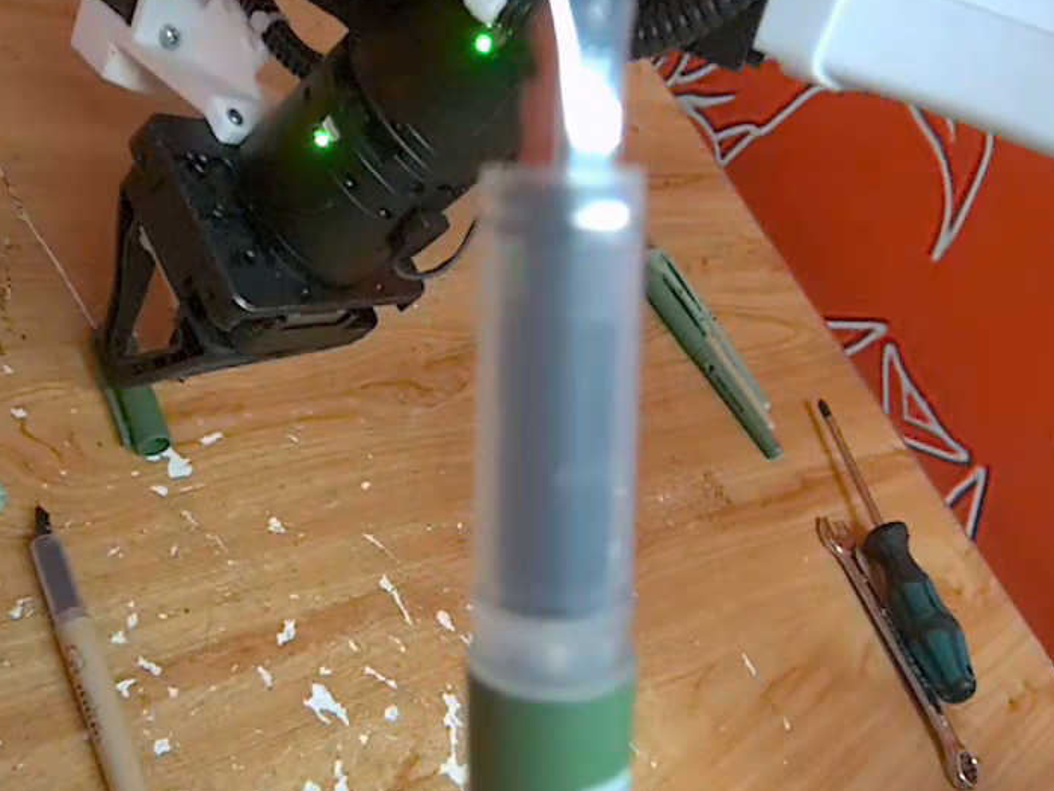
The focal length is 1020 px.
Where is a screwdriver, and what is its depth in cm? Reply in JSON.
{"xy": [932, 631], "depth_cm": 59.5}
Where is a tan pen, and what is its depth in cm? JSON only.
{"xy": [76, 631], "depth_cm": 33.6}
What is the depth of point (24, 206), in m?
0.427
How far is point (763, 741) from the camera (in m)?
0.505
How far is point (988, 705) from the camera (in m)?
0.634
